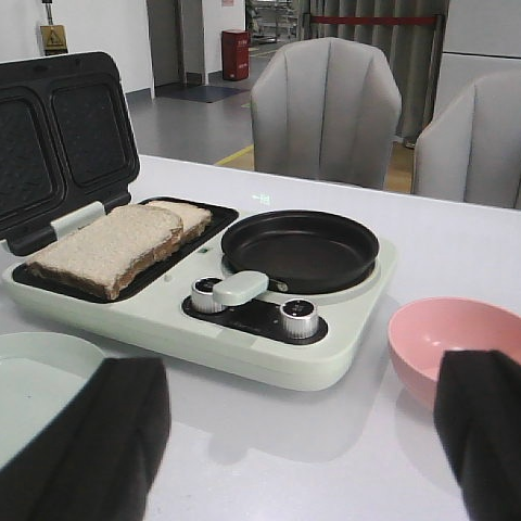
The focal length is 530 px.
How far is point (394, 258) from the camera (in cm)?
57.0
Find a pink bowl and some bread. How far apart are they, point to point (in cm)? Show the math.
Pink bowl: at (429, 328), depth: about 49.0 cm
Bread: at (99, 259), depth: about 50.6 cm
Offset in the image plane: about 31.4 cm
Depth offset = 50.6 - 49.0 = 1.6 cm
Distance = sqrt(offset in the image plane^2 + depth offset^2) = sqrt(31.4^2 + 1.6^2) = 31.4 cm
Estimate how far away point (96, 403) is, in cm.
9.0
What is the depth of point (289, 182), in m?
0.95
